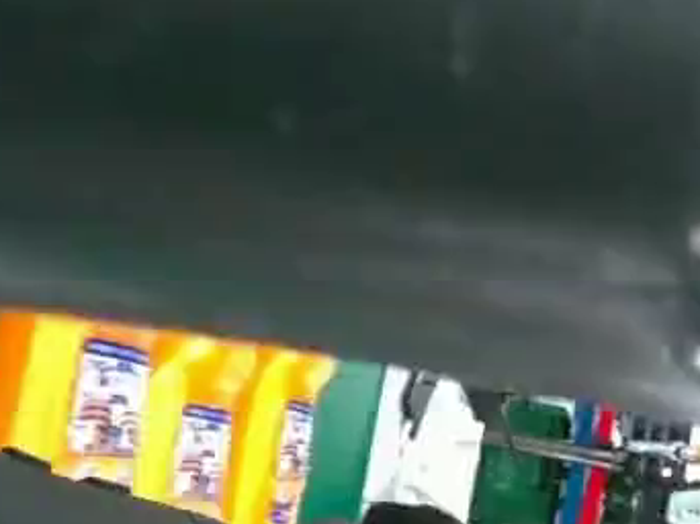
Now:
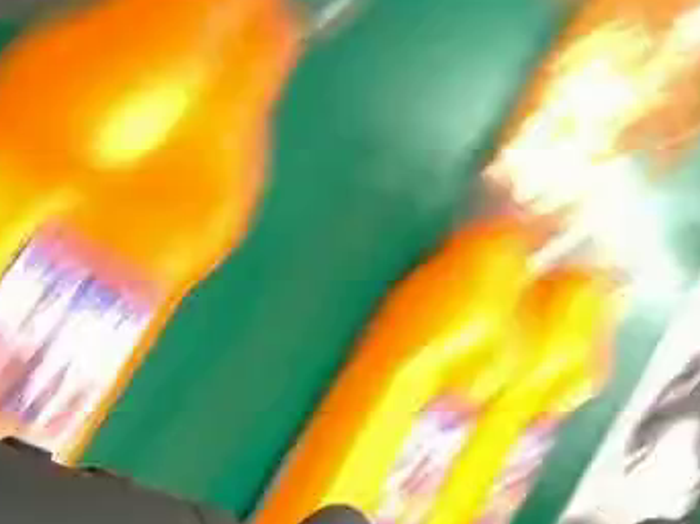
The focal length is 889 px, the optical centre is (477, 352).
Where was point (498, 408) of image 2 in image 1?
[254, 400]
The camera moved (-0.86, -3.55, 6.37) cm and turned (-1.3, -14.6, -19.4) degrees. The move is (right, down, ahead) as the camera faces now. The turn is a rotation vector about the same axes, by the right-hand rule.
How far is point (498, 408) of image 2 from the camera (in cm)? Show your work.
Same point in image 1: (254, 400)
Lens distortion: small
With the camera's turn undone = (254, 400) rotated by (1.3, 14.6, 19.4) degrees = (481, 342)
Shift in y = 342 − 408 = -66 px
Pixels from centre = 342 − 352 = -10 px
Depth = (focal length × move down − pixels from centre × move ahead) / shift = (889 × (-3.55) − (-10) × 6.37) / (-66) = (-3155.95 − (-63.7)) / (-66) = -3092.25 / (-66) = 46.9 cm
